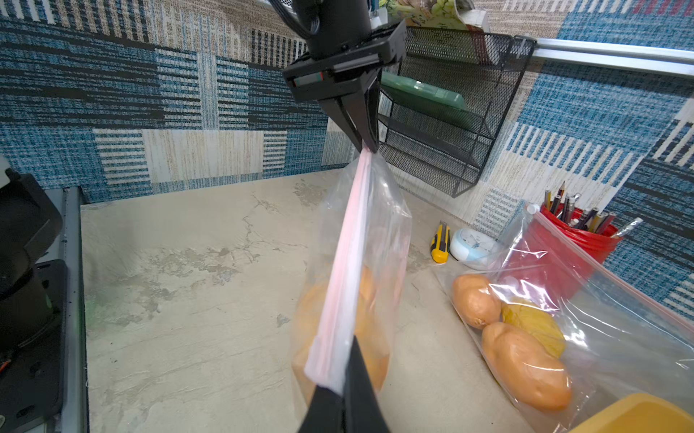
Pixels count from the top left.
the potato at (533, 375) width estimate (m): 0.060
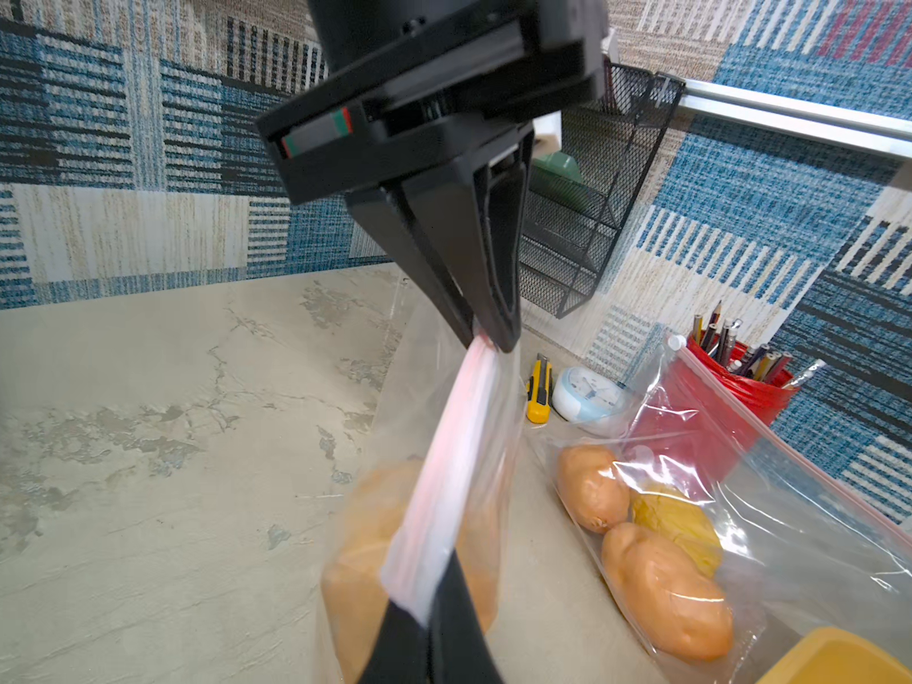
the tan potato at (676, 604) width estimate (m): 0.059
